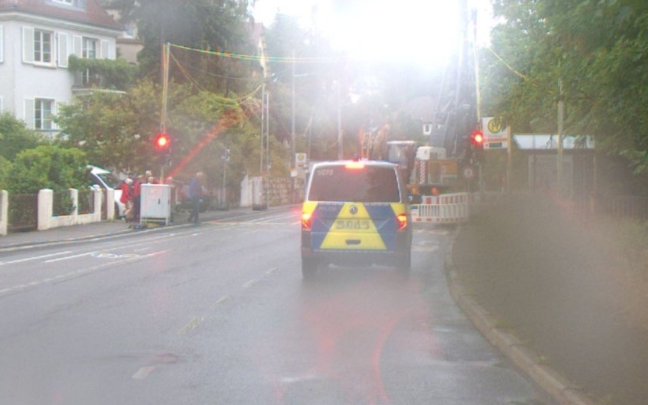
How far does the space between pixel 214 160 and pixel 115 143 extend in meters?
14.1

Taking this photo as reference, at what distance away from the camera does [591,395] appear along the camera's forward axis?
27.5 ft

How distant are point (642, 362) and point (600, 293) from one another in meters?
3.69

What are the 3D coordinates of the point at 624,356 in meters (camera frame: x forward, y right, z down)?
(10.21, 2.53, 1.25)

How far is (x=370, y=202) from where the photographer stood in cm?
1964

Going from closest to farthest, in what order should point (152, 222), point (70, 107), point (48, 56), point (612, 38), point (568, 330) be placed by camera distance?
point (568, 330) → point (612, 38) → point (152, 222) → point (70, 107) → point (48, 56)

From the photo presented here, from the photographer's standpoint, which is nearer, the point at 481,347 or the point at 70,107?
the point at 481,347

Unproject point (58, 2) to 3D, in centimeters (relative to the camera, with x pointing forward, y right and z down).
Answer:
(5603, -1265, -908)

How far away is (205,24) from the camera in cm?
6521

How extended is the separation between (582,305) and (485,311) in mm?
1183

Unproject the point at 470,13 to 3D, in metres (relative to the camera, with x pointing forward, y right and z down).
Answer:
(75.05, 9.17, -11.33)

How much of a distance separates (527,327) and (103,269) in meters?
10.6

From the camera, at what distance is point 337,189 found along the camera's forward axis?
777 inches

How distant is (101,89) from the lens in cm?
5695

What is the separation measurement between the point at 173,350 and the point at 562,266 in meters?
9.42

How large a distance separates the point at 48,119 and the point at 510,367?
1857 inches

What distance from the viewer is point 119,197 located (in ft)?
146

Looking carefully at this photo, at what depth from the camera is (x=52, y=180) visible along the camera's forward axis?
3693 centimetres

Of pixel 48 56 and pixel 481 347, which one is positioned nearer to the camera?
pixel 481 347

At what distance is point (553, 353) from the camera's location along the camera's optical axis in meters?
10.0

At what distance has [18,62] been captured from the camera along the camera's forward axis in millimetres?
52354

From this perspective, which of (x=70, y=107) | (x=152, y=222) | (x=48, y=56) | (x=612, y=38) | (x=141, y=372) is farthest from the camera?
(x=48, y=56)

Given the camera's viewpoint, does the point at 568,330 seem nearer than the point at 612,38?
Yes
